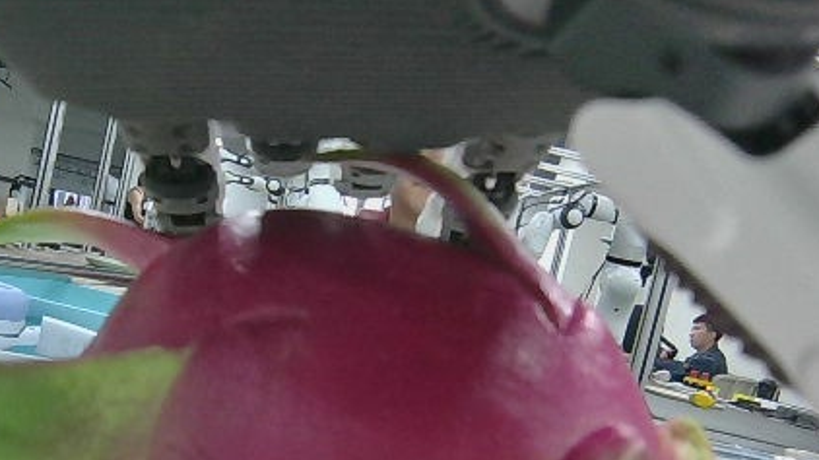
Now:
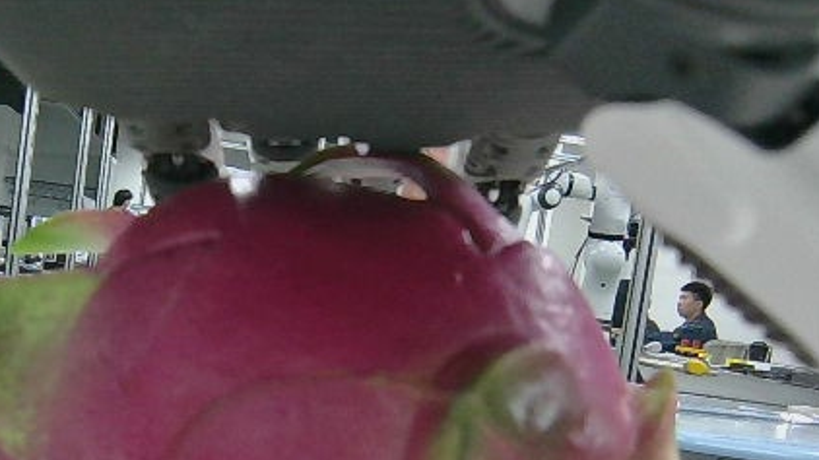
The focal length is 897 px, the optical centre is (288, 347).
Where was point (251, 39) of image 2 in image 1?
on the gripper
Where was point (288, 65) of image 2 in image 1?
on the gripper
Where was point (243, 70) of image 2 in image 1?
on the gripper
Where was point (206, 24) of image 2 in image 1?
on the gripper
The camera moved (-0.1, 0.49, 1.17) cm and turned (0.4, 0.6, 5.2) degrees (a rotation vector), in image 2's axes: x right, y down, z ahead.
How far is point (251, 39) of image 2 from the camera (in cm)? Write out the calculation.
In image 1: it moves with the camera, so can't triangulate
Estimated depth ≈ 9.2 cm
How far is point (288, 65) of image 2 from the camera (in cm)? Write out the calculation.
In image 1: it moves with the camera, so can't triangulate
Estimated depth ≈ 9.7 cm
